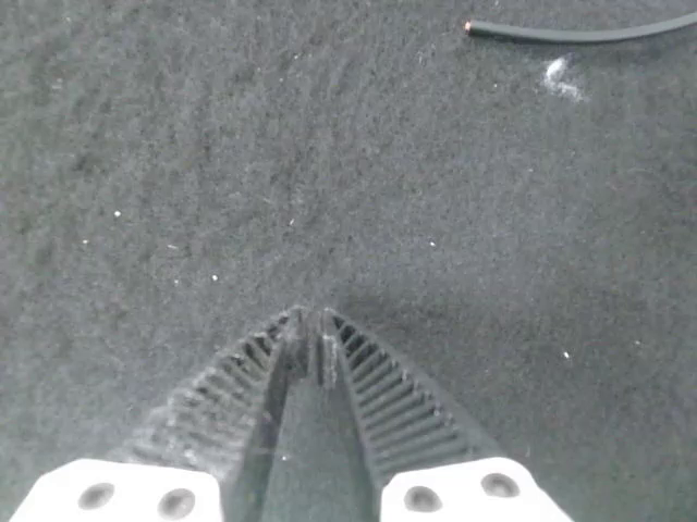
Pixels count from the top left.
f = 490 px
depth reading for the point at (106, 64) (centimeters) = 14.3
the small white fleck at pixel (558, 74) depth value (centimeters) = 14.0
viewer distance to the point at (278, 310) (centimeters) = 13.9
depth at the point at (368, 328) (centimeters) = 13.7
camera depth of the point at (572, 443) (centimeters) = 13.5
